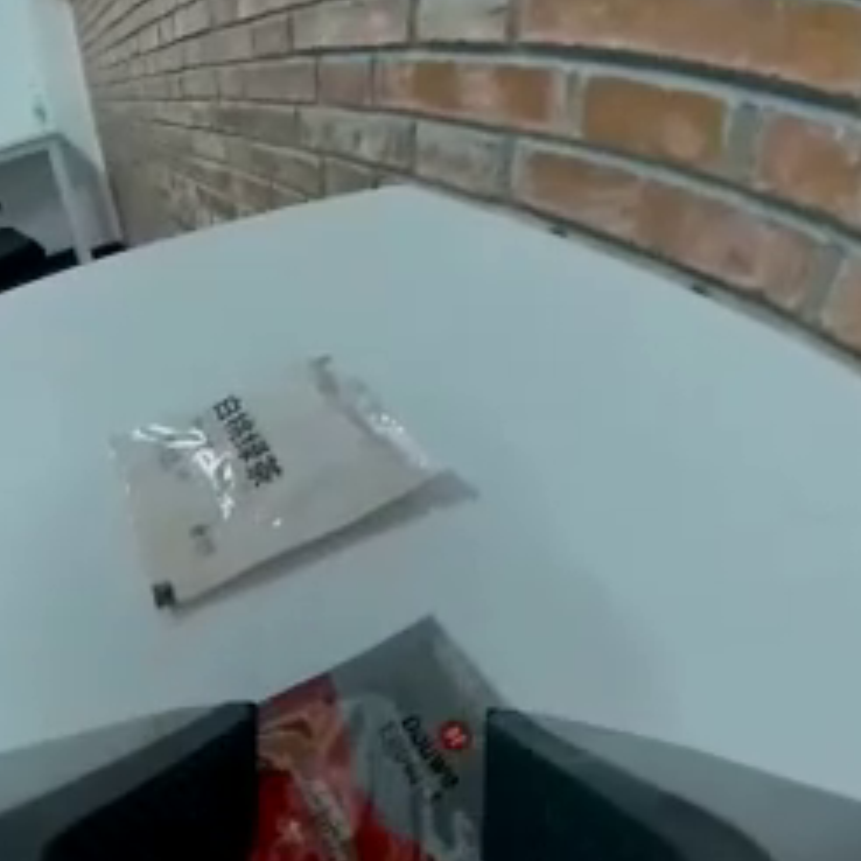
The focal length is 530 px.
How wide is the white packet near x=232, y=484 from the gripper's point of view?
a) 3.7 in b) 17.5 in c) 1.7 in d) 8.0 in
a
